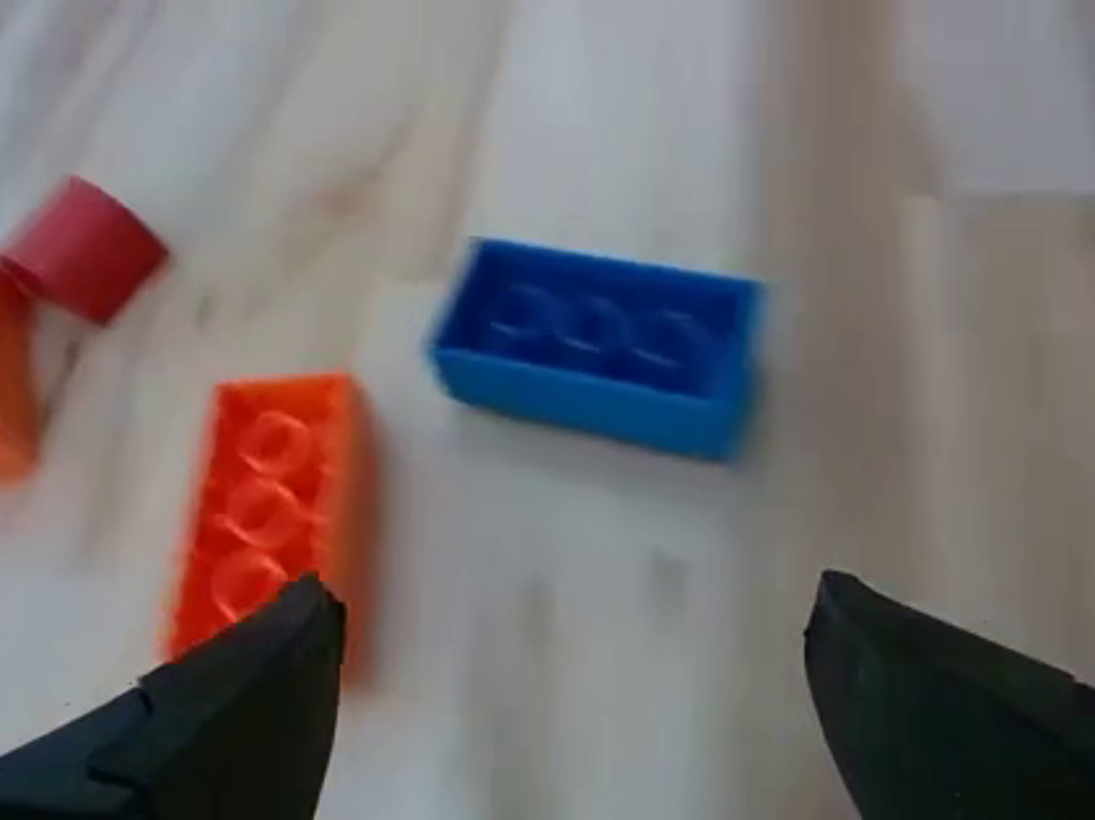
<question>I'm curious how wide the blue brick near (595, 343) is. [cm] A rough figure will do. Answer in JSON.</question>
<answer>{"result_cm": 4}</answer>
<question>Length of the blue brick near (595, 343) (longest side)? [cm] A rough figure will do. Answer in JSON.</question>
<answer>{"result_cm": 7}</answer>
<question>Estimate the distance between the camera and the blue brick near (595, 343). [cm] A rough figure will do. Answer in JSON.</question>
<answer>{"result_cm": 17}</answer>
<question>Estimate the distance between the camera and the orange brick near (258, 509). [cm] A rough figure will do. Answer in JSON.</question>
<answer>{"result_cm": 17}</answer>
